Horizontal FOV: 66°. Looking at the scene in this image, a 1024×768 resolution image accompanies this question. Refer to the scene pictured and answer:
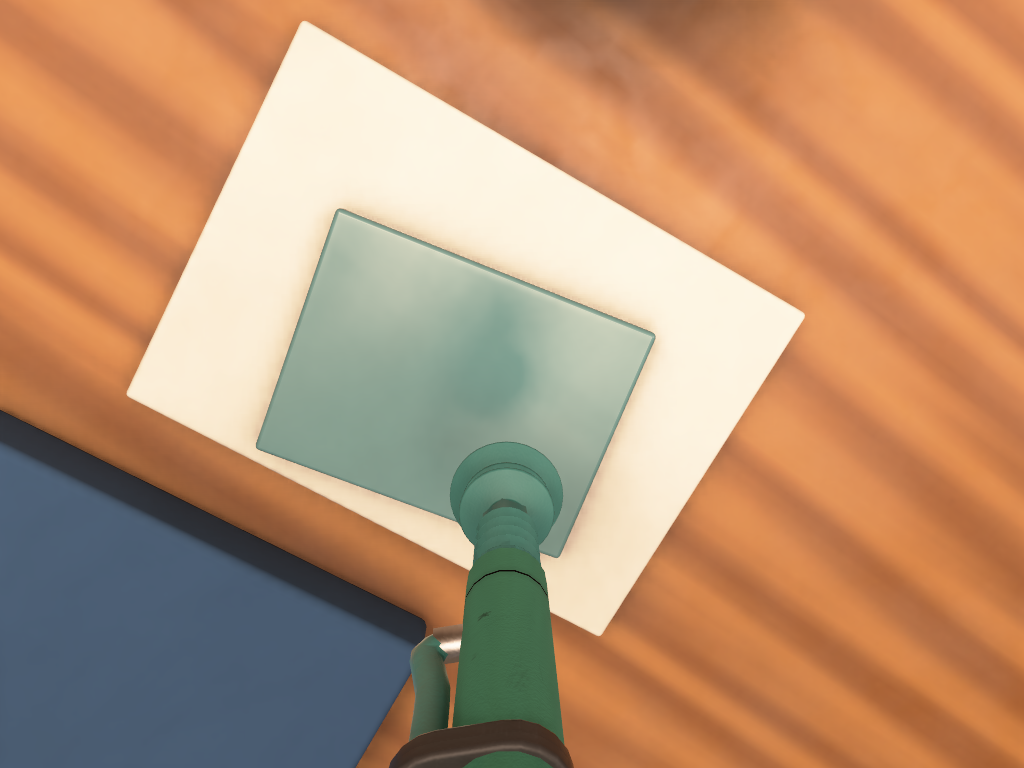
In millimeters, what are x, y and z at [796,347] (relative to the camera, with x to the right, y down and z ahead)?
(115, -15, 319)

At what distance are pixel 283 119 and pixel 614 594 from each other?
0.23 metres

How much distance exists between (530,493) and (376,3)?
7.63 inches

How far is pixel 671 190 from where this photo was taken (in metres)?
0.30

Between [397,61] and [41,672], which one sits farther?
[41,672]

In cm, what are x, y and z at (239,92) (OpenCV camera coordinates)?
(-10.2, -10.9, 29.5)

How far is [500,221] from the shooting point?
299 mm

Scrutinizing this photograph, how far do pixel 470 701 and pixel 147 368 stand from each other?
23.7cm

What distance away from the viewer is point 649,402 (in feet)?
1.03

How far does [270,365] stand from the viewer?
0.31 meters

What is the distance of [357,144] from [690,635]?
24.7 centimetres

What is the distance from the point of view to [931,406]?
0.33 meters

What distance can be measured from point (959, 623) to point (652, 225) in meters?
0.22

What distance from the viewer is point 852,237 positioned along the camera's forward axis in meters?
0.31

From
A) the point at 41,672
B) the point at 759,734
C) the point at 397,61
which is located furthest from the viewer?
the point at 759,734

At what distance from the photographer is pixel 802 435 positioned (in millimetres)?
327

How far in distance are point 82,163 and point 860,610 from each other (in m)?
0.37

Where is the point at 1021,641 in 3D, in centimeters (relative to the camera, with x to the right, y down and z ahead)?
(22.6, 11.4, 34.9)

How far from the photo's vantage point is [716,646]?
34.7cm

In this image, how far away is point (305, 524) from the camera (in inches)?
13.07

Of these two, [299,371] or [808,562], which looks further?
[808,562]

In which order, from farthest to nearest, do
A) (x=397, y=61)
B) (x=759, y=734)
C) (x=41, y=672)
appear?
(x=759, y=734) > (x=41, y=672) > (x=397, y=61)

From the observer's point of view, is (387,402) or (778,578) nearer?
(387,402)
